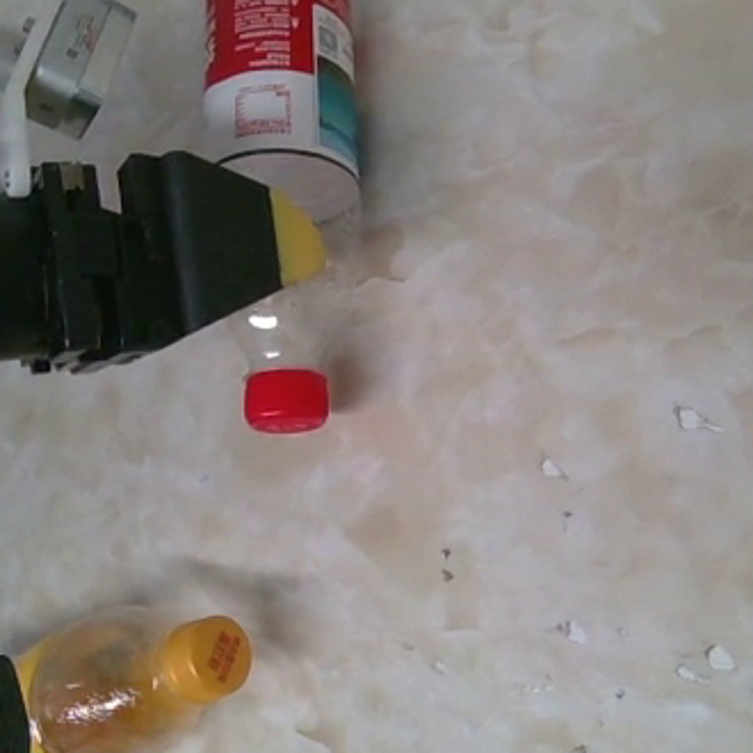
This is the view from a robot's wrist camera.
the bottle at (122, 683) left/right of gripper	left
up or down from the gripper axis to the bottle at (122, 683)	down
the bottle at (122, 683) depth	0.34 m
